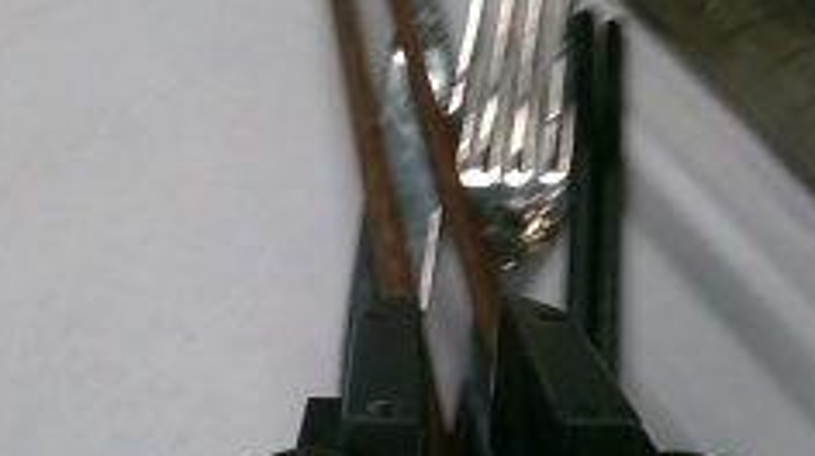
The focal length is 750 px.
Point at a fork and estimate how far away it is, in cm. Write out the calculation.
Position in the image: (512, 101)
Opposite edges: (450, 108), (571, 111)
Size in pixels = √((571 - 450)² + (111 - 108)²) = 121 px
Real size ≈ 2.4 cm
Depth = focal length × real size / size in pixels = 750 × 2.4 / 121 = 14.9 cm
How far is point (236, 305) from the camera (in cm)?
13.9
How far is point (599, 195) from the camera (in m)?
0.140
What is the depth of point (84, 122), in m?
0.156
